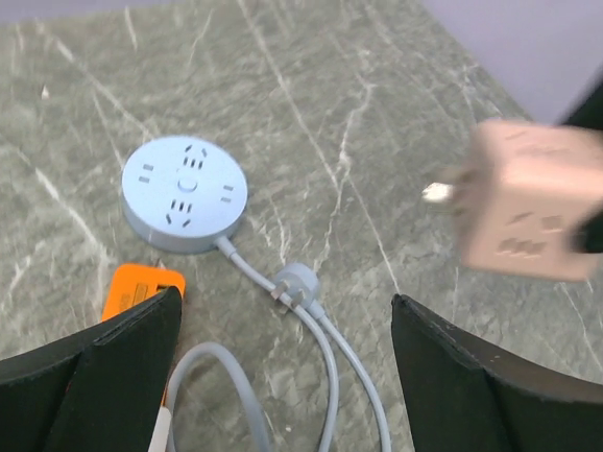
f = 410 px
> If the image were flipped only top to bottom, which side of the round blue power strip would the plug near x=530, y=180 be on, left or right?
right
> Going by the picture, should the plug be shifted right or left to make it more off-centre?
right
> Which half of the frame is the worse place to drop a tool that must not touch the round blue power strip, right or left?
left
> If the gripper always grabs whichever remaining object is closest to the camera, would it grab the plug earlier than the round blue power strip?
yes
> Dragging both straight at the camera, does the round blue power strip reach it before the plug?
no
